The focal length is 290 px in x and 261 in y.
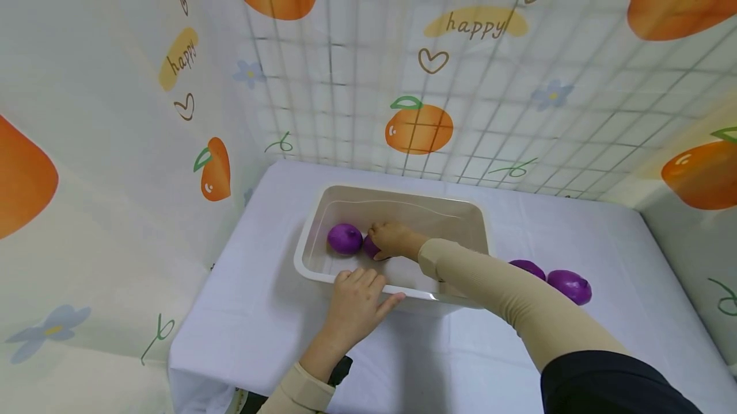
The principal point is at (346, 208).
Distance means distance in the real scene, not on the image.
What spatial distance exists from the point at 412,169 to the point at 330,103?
29.7 cm

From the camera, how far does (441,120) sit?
0.643m

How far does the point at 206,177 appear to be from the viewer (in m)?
0.581

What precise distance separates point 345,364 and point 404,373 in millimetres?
140

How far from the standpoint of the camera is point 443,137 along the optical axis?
2.238 ft

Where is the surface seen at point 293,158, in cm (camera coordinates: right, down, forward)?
(-16.2, -16.8, 86.8)

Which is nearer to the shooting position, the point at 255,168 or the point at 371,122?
the point at 371,122

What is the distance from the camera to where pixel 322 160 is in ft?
2.794

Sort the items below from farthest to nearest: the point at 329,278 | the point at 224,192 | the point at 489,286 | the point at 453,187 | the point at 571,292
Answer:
the point at 453,187, the point at 224,192, the point at 571,292, the point at 329,278, the point at 489,286

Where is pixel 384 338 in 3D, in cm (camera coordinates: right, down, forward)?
(7.1, 27.5, 54.1)

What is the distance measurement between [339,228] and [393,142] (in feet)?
0.945

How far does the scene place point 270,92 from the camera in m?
0.681

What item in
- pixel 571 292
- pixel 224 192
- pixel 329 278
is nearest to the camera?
pixel 329 278

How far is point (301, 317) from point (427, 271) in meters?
0.279

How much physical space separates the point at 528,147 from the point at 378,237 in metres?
0.430

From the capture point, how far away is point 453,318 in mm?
565

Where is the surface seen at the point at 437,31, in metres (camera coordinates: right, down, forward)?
(0.156, -0.335, 0.490)

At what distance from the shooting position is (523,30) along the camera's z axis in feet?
1.519

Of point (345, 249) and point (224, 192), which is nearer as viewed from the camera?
point (345, 249)

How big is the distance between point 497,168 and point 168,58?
72.8 cm

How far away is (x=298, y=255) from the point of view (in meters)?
0.470

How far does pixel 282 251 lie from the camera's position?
0.662 m

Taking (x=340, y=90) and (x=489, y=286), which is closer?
(x=489, y=286)
